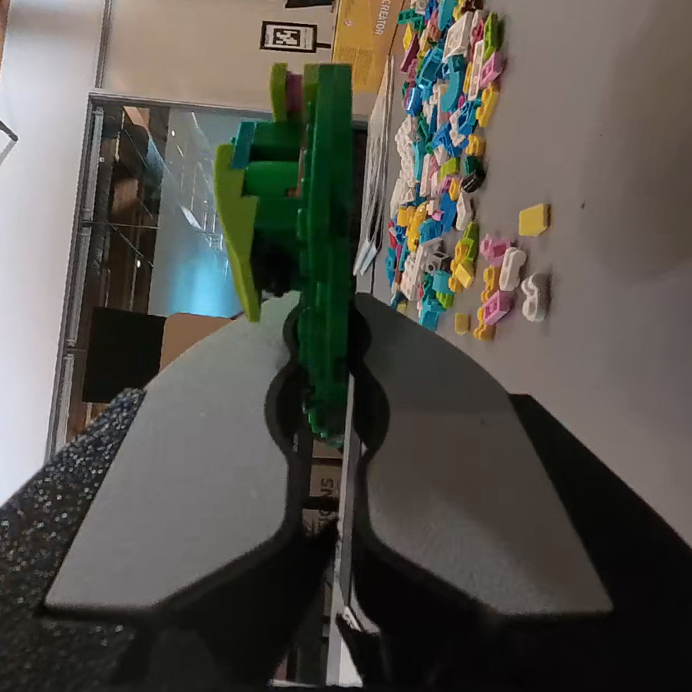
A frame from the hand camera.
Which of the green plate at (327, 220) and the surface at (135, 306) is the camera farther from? The surface at (135, 306)
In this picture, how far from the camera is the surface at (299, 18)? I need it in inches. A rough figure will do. 167 inches
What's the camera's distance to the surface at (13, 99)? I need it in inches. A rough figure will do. 156 inches
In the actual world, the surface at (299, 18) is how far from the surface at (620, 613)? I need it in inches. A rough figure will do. 192 inches
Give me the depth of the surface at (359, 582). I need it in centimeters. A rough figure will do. 8 centimeters
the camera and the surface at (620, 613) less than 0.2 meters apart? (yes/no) Yes
